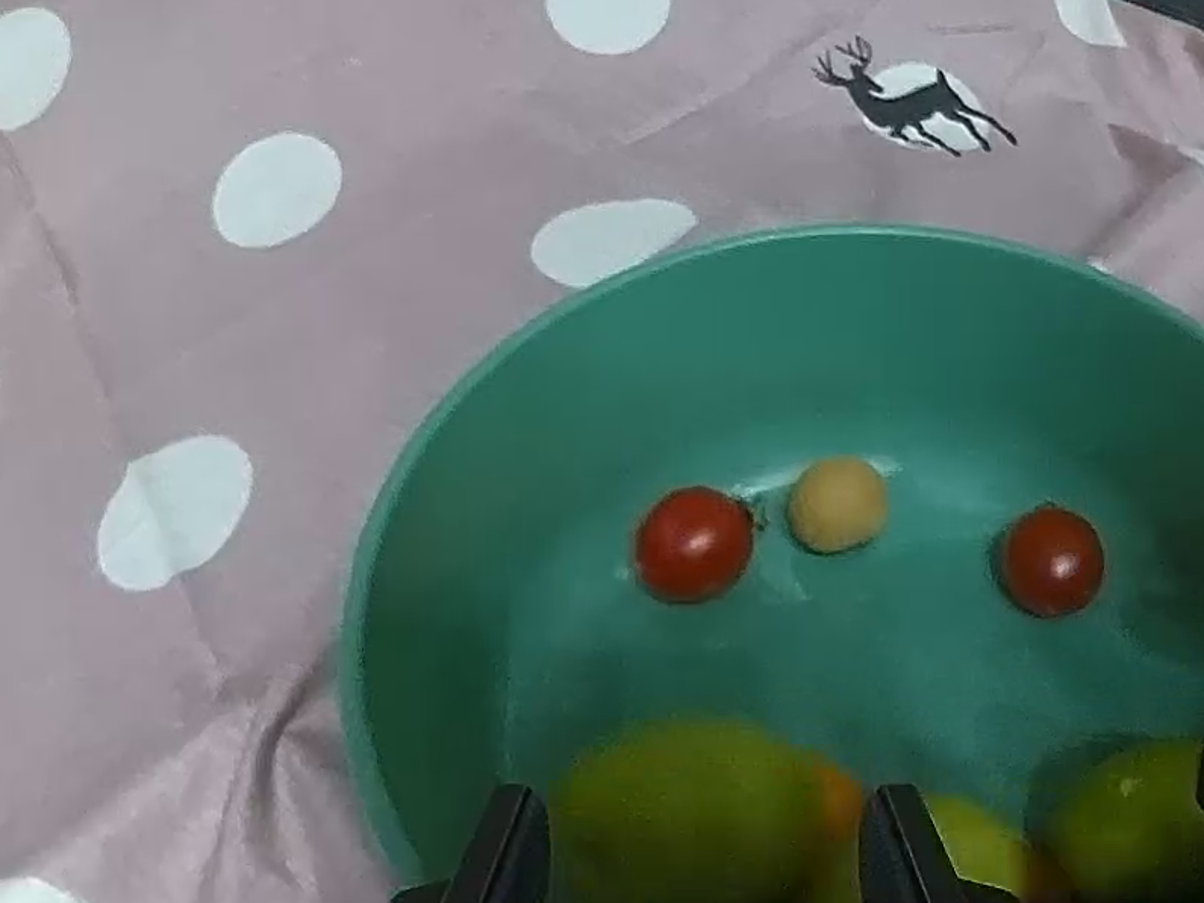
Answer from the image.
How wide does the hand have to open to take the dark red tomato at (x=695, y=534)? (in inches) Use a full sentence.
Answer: Edge to edge, the dark red tomato at (x=695, y=534) spans 1.2 in.
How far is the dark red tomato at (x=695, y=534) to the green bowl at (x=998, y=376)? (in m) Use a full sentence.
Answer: The vector from the dark red tomato at (x=695, y=534) to the green bowl at (x=998, y=376) has a length of 0.091 m.
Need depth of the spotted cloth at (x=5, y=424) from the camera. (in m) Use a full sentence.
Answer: From where the picture was taken, the spotted cloth at (x=5, y=424) is about 0.321 m away.
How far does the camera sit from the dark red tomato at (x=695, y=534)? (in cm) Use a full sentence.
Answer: The dark red tomato at (x=695, y=534) has a depth from the camera of 23.7 cm.
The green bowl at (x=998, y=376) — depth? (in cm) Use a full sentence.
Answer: From the lens, the green bowl at (x=998, y=376) is about 23.7 cm away.
